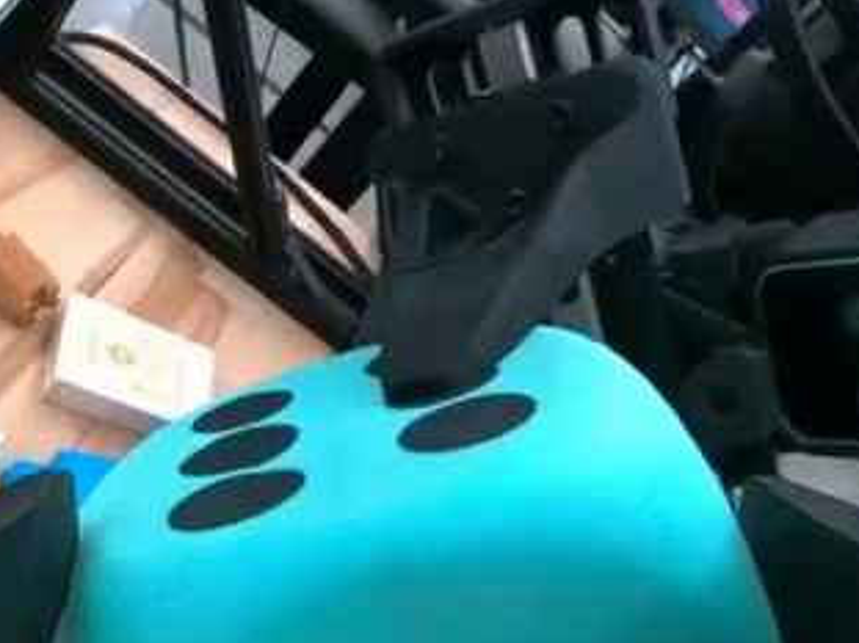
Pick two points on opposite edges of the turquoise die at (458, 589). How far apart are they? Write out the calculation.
True span: about 7.3 cm
Endpoints: (73, 589), (760, 589)
Span in the image = 760 - 73 = 687 px
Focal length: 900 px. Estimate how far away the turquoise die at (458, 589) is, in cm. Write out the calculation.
Distance = focal length * true span / span in the image = 900 * 7.3 / 687 = 9.6 cm
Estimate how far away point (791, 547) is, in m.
0.096
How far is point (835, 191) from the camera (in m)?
0.230
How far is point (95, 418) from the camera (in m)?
0.475
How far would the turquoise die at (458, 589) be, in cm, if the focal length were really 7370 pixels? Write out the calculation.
Distance = focal length * true span / span in the image = 7370 * 7.3 / 687 = 78.3 cm
